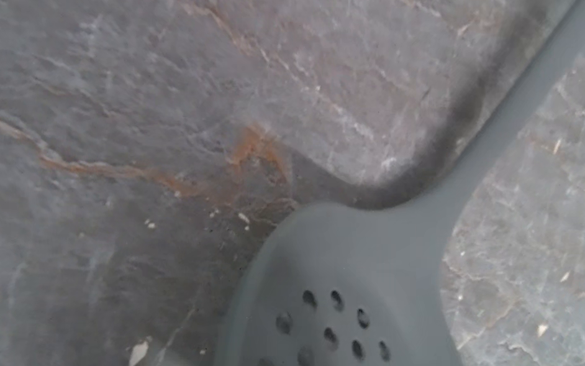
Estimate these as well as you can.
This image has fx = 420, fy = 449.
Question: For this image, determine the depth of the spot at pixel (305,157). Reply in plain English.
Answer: I'd say 12.5 centimetres.

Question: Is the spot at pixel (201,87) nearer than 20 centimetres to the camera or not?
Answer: yes

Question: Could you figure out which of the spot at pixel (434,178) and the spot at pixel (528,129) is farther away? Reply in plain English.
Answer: That would be the spot at pixel (528,129).

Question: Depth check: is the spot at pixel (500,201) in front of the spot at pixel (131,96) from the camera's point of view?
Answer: no

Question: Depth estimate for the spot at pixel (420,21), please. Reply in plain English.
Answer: It's 14.4 centimetres away.

